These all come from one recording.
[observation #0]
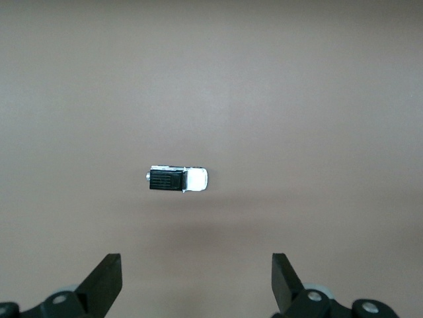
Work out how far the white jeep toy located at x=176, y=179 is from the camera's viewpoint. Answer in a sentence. The depth is 53.9 centimeters.
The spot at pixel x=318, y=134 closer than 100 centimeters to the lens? Yes.
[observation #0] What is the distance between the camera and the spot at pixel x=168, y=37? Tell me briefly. Looks like 55.6 centimeters.
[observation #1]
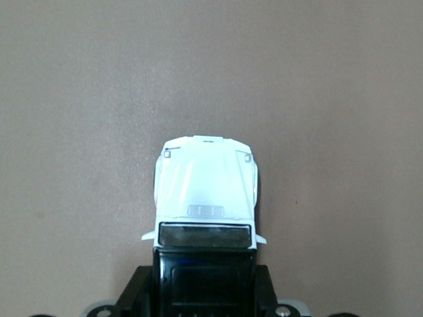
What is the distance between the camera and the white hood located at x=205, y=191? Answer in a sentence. The white hood located at x=205, y=191 sits about 15.1 centimeters away.
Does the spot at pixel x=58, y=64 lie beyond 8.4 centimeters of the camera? Yes.
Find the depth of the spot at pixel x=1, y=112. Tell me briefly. 18.5 centimeters, roughly.
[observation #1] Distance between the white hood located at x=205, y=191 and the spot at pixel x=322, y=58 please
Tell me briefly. Approximately 10.5 centimeters.
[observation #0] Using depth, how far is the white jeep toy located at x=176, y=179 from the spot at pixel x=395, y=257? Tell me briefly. Best guess: 54.3 centimeters.
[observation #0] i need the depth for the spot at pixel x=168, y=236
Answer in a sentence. It's about 59.7 centimeters away.
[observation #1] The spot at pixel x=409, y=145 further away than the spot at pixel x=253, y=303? Yes.
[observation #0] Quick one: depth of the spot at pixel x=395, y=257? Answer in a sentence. That's 59.9 centimeters.
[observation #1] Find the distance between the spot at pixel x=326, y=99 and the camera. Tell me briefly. 18.6 centimeters.
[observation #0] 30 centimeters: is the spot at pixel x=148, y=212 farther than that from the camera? Yes.
